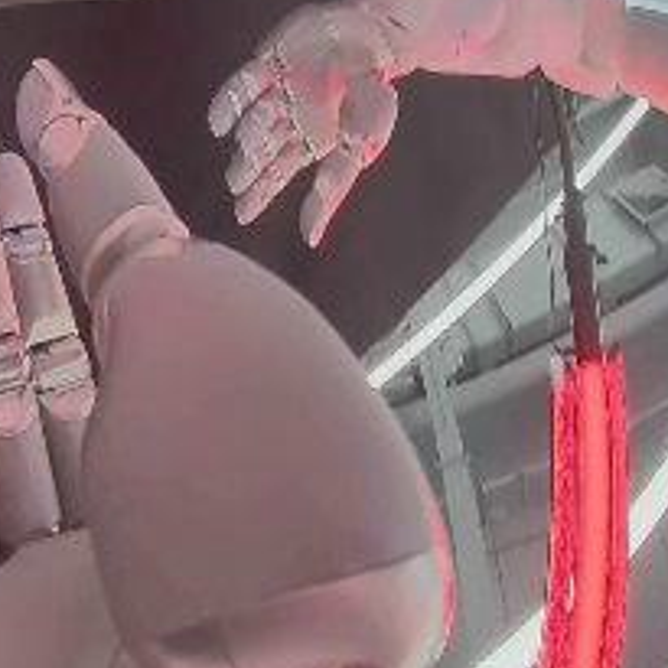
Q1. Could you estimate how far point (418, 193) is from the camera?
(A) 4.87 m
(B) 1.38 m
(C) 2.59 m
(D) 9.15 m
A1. B

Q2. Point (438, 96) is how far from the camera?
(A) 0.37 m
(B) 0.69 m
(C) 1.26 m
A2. C

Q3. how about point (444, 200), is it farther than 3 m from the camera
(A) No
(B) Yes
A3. A

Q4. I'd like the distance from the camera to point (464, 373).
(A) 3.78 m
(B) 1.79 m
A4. A

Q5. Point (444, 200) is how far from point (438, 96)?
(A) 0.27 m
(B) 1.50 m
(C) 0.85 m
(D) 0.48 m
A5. A

